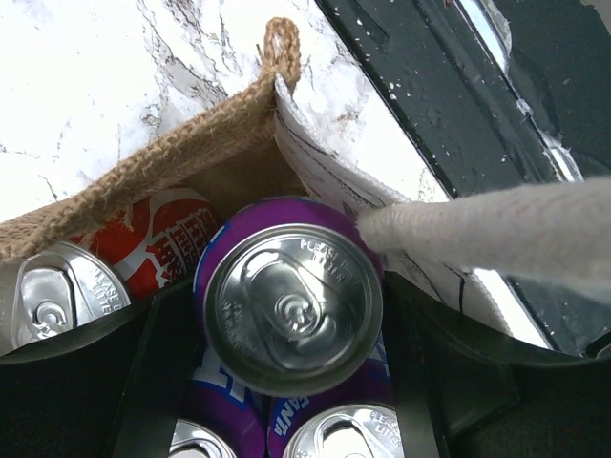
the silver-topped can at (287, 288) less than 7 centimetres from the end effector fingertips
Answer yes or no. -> Yes.
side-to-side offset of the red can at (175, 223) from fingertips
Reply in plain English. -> About 4.4 centimetres to the left.
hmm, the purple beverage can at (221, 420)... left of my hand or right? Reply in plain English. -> My answer: left.
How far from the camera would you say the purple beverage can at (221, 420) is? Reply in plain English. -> Approximately 12.6 centimetres.
